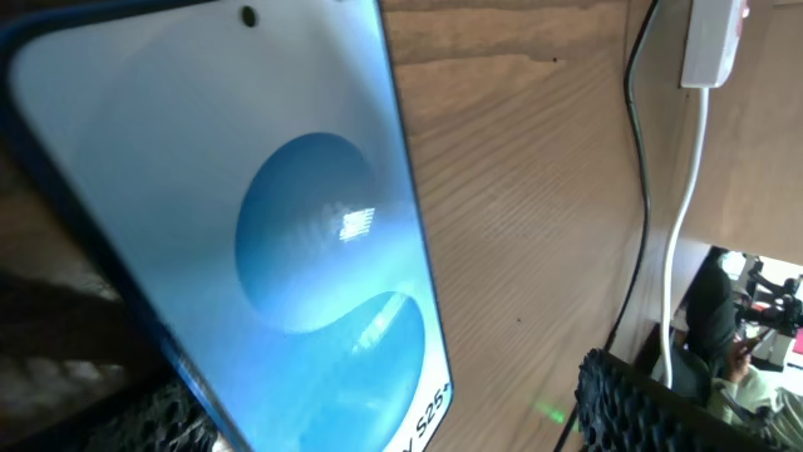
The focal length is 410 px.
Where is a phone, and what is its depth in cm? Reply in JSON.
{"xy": [202, 118], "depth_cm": 7.2}
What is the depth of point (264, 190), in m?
0.084
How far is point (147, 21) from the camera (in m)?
0.063
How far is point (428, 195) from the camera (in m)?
0.138
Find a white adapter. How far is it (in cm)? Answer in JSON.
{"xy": [709, 29], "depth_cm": 29.4}
